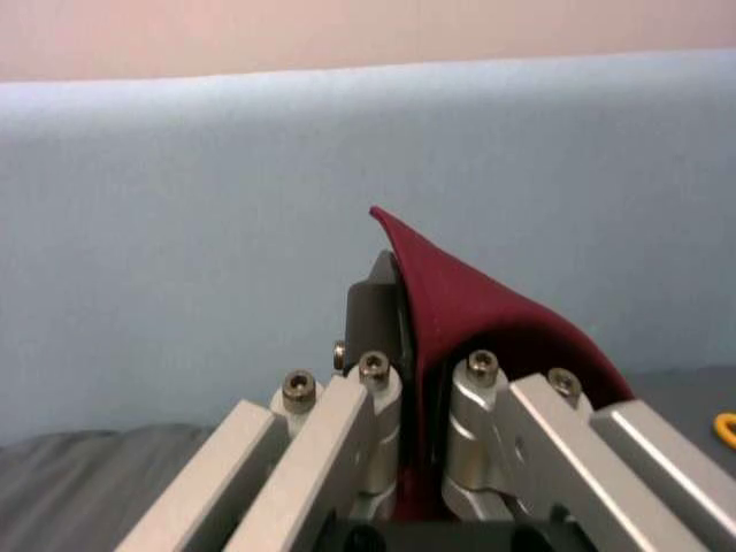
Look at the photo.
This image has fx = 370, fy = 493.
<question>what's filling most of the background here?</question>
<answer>a plain pale blue-grey panel</answer>
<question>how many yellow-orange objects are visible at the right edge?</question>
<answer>There is one, partly cut off by the frame.</answer>
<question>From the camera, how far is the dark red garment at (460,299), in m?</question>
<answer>0.103 meters</answer>
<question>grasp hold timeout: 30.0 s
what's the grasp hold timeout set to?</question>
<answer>The grasp hold timeout is 30.0 s.</answer>
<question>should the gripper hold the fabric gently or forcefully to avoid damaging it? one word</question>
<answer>Gently</answer>
